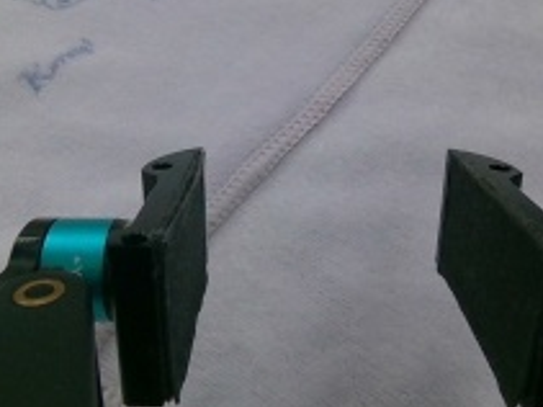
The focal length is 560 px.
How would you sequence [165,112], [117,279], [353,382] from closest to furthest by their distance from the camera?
[117,279]
[353,382]
[165,112]

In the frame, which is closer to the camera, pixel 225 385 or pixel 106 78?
pixel 225 385

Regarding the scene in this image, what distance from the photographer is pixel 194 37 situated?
0.196 meters

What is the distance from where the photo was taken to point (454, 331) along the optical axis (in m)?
0.138

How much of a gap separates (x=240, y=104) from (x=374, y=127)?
0.043 metres

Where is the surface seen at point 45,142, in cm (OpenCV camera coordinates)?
(-7.1, -1.9, 17.3)

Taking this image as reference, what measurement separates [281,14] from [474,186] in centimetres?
13.2

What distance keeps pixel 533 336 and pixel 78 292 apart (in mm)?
58

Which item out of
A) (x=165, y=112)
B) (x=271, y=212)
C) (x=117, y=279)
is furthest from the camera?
(x=165, y=112)

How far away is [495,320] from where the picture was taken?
0.084 metres

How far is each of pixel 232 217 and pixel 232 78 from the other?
5.4 cm

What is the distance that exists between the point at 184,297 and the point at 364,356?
0.066 metres

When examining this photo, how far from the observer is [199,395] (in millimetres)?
132

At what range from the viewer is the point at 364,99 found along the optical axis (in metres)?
0.177

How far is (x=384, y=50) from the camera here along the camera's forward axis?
18.9 centimetres

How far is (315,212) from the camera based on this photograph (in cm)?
15.7

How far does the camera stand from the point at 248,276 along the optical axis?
0.147 m

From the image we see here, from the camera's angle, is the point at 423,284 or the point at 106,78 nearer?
the point at 423,284

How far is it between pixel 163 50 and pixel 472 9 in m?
0.112

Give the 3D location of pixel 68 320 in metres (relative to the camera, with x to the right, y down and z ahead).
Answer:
(-0.023, 0.013, 0.064)

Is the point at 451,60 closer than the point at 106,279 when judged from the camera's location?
No

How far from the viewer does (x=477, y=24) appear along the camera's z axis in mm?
194

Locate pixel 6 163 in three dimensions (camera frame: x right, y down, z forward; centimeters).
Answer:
(-8.1, -1.2, 17.0)
